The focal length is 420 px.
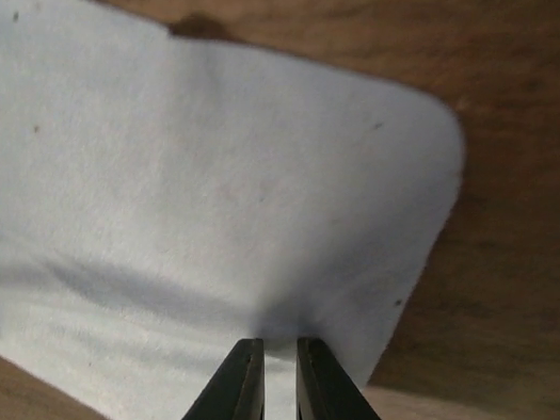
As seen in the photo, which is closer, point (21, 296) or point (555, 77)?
point (555, 77)

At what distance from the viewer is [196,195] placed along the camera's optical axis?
0.089m

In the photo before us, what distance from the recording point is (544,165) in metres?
0.063

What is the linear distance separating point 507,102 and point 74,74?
8.2cm

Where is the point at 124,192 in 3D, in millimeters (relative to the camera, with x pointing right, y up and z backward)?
(-36, 4, -96)

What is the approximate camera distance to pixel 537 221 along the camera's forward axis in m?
0.066

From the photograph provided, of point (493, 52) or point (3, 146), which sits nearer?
point (493, 52)

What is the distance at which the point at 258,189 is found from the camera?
8.3 cm

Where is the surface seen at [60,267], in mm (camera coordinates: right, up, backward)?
(-62, -16, -115)

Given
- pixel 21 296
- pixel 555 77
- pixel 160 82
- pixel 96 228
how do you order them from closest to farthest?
pixel 555 77 → pixel 160 82 → pixel 96 228 → pixel 21 296

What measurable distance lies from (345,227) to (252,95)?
30mm

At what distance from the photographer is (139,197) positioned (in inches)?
3.73

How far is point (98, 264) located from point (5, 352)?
0.255 ft

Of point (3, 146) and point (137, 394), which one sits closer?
point (3, 146)

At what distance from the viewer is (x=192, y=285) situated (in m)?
0.099

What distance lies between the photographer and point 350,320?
88mm

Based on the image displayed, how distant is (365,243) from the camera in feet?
0.259

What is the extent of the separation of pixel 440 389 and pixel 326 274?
3.4cm

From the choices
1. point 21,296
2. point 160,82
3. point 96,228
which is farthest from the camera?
point 21,296

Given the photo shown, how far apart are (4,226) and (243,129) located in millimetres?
85

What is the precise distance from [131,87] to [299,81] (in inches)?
1.39

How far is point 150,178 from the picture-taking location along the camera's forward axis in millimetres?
91

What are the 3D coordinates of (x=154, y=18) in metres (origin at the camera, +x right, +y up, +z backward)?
(-0.023, 0.035, -0.075)
